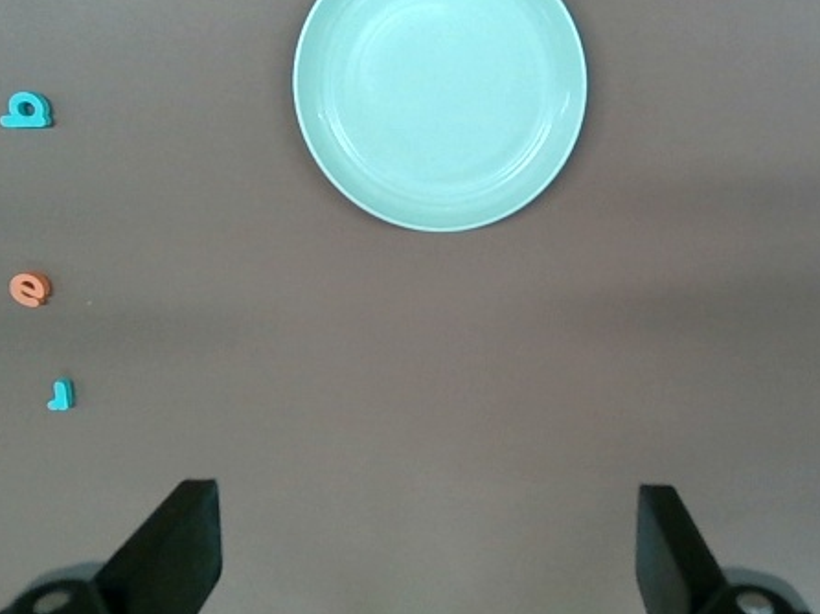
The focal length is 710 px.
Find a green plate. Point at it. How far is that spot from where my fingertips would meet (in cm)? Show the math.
Where the fingertips would meet: pixel (435, 500), depth: about 16.4 cm
Green plate: pixel (440, 83), depth: about 50.1 cm
Forward = object depth - fingertip depth = 50.1 - 16.4 = 33.7 cm
Right of the fingertips: about -1.9 cm
Down from the fingertips: about -17.1 cm
Distance = sqrt(forward^2 + right^2 + down^2) = sqrt(33.7^2 + (-1.9)^2 + (-17.1)^2) = 37.8 cm
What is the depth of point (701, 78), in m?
0.507
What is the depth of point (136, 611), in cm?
11.5
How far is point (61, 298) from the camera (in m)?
0.545
